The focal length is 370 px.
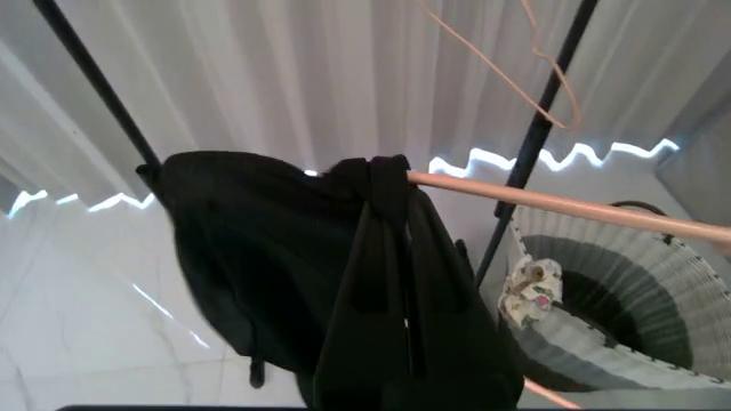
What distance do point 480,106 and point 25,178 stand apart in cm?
176.2

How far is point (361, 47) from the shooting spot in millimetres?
1092

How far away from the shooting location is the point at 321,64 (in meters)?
1.142

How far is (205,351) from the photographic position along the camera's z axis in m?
1.158

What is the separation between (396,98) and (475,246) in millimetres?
597

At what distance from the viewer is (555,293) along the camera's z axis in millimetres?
758

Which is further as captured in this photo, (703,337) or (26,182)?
(26,182)

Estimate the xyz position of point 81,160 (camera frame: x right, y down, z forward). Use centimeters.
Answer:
(-104.5, -17.3, 137.6)

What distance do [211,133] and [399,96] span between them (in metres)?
0.682

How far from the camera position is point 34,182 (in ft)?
4.778

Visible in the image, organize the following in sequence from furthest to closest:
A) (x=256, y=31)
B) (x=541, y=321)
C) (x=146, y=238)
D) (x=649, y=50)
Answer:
(x=146, y=238) > (x=649, y=50) > (x=256, y=31) > (x=541, y=321)

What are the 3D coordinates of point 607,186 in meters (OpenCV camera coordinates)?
(1.005, -0.084, 1.524)

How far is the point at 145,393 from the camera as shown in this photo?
3.579 feet

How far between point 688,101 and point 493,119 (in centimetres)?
71.5

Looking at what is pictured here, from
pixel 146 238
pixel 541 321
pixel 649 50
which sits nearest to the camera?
pixel 541 321

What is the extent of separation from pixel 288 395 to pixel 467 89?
1.120m

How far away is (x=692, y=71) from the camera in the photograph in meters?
1.280

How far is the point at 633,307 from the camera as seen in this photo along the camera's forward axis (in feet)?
3.293

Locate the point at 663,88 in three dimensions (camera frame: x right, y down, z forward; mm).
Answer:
(1090, -430, 1342)

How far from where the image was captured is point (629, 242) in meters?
0.912

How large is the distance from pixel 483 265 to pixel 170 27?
1.098m

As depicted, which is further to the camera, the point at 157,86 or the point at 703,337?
the point at 157,86

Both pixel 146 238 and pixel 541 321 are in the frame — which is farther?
pixel 146 238
